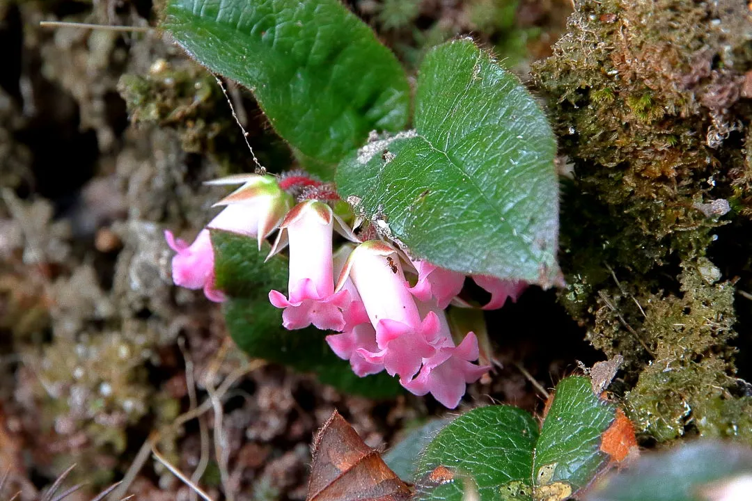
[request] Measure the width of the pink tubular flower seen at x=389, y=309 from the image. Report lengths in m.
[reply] About 0.007 meters
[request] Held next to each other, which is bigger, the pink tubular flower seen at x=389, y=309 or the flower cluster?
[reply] The flower cluster
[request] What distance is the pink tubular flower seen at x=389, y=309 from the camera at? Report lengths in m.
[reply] About 0.087 meters
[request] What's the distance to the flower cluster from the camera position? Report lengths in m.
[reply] About 0.092 meters
